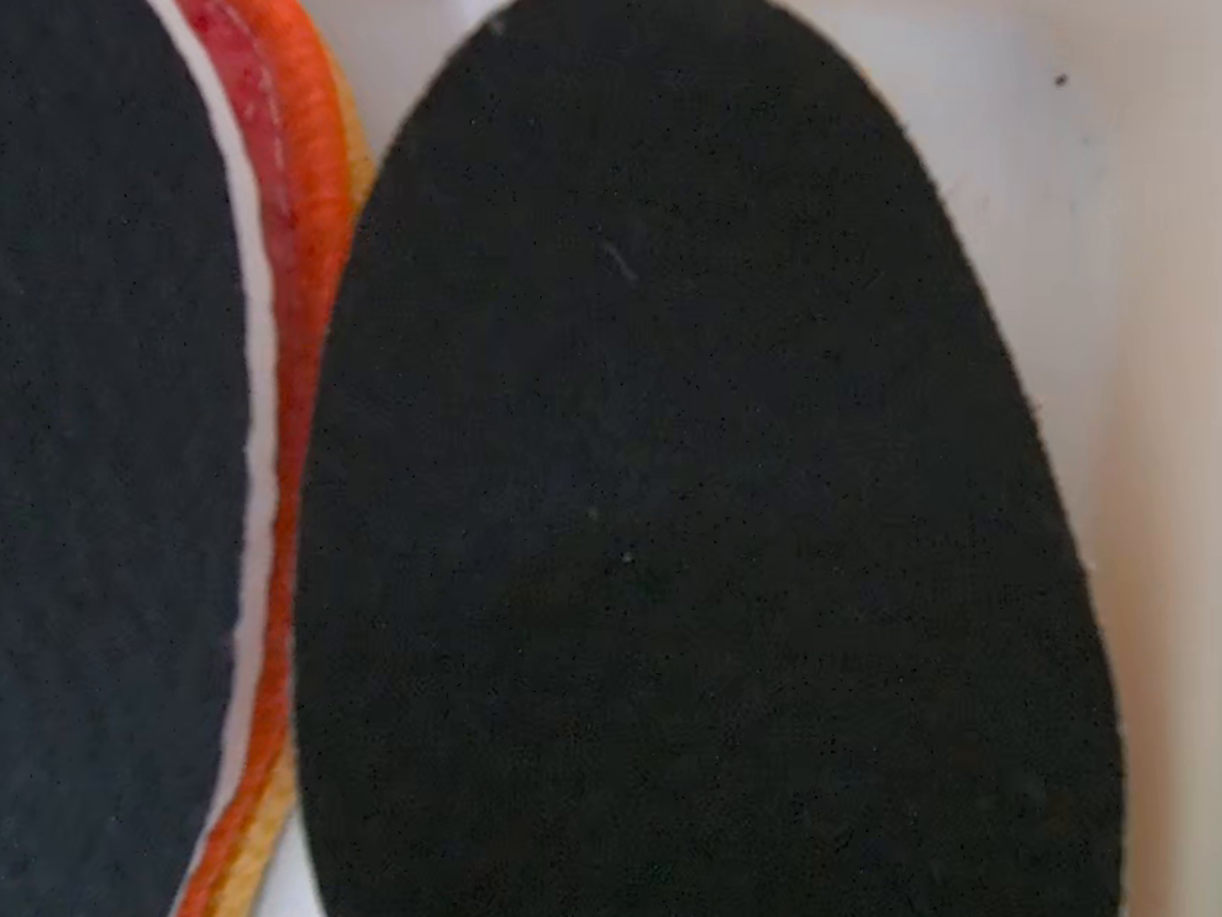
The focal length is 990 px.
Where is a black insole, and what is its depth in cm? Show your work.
Pixel: (708, 743)
Opposite edges: (298, 695), (1111, 695)
Size in pixels = 1111 - 298 = 813 px
Real size ≈ 7.6 cm
Depth = focal length · real size / size in pixels = 990 · 7.6 / 813 = 9.3 cm
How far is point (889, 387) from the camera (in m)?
0.094
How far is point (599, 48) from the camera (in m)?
0.092
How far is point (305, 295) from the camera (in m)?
0.102
